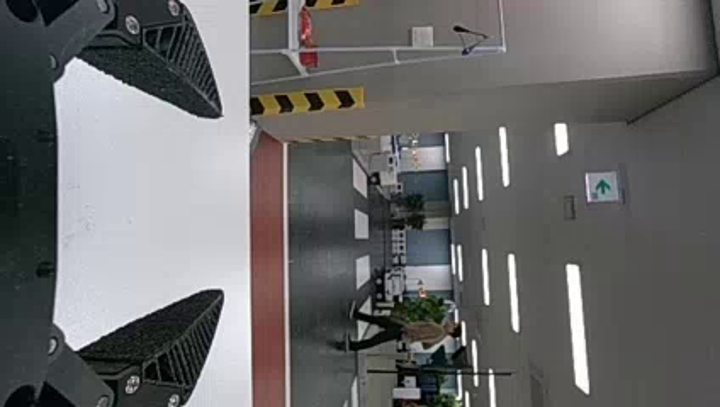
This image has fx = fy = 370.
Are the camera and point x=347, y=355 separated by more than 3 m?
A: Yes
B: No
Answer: A
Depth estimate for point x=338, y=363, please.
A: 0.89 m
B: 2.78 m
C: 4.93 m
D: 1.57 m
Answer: C
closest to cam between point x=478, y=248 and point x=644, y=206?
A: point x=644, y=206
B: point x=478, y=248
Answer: A
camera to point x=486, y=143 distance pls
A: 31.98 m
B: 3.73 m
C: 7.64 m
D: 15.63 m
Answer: C
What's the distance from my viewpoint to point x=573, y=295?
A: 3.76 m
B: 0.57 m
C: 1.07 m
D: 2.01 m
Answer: A
